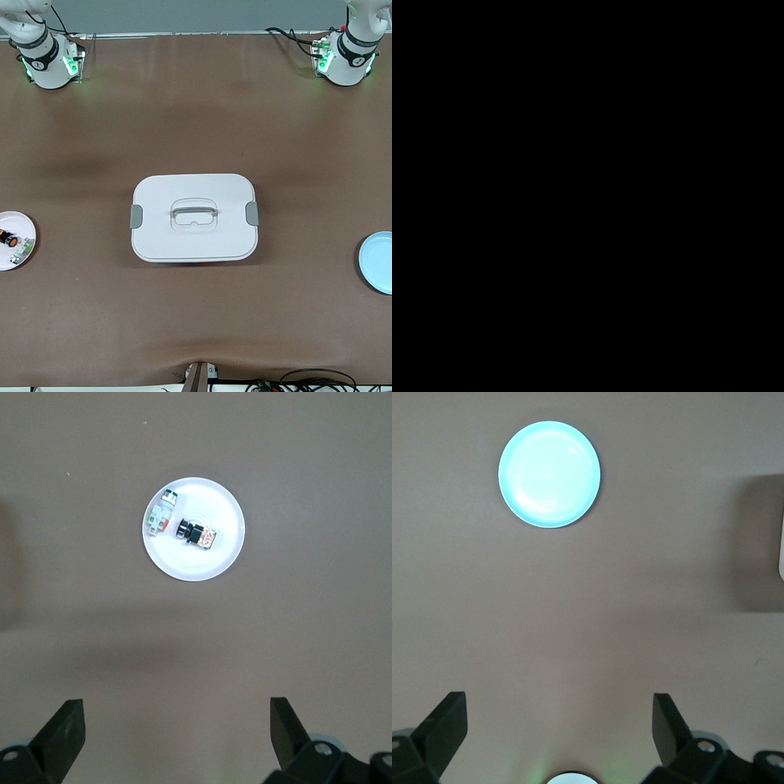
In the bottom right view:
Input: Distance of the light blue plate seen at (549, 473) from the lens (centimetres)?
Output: approx. 58.4 cm
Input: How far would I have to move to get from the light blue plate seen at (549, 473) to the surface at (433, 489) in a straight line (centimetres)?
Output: approx. 22.7 cm
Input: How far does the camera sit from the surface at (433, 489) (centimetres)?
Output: approx. 59.8 cm
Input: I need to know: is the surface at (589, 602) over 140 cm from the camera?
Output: no
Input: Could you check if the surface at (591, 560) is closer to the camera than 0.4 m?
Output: no
